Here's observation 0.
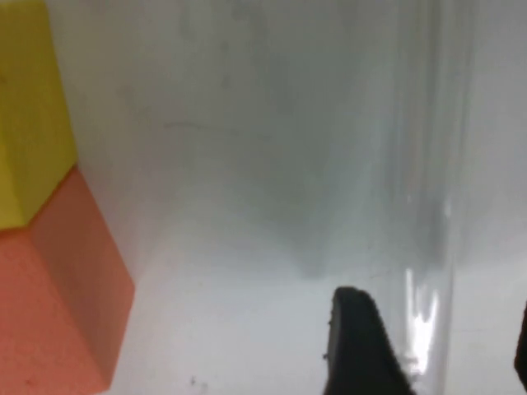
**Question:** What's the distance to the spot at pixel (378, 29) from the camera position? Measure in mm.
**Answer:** The depth is 111 mm.

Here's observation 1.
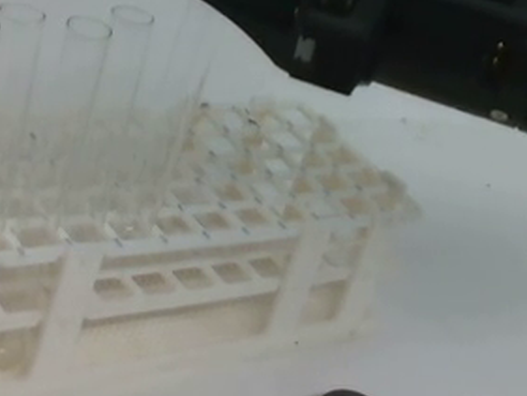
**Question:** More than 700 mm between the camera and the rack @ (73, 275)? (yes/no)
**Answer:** no

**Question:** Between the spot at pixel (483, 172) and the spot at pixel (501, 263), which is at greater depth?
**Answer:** I'd go with the spot at pixel (483, 172).

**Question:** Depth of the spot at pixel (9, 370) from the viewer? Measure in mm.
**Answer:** Looks like 452 mm.

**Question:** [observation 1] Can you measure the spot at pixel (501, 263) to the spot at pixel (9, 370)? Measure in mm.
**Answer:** Straight line: 321 mm.

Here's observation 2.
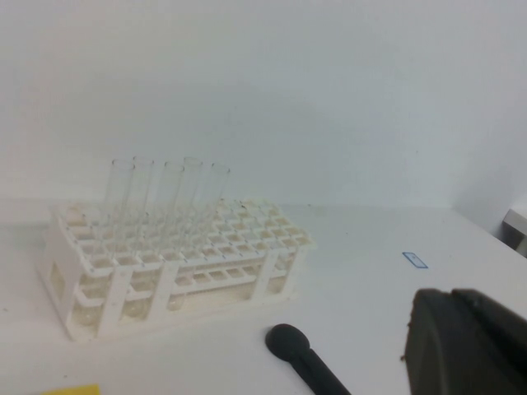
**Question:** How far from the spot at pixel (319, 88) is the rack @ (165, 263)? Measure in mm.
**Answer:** approx 379 mm

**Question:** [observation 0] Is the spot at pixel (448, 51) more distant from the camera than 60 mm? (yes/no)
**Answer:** yes

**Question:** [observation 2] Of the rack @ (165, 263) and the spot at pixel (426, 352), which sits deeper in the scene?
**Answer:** The rack @ (165, 263) is more distant.

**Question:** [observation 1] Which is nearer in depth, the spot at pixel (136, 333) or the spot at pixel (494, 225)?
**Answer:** The spot at pixel (136, 333) is closest.

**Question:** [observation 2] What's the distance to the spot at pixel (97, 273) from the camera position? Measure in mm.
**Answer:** 382 mm or so.

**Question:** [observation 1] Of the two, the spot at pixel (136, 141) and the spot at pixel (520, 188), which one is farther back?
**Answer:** The spot at pixel (520, 188) lies farther out.

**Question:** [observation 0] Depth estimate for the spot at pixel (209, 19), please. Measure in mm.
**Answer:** Looks like 109 mm.

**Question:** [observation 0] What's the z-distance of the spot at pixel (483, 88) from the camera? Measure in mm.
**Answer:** Approximately 113 mm.

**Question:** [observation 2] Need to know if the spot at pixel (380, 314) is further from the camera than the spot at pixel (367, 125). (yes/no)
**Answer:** no

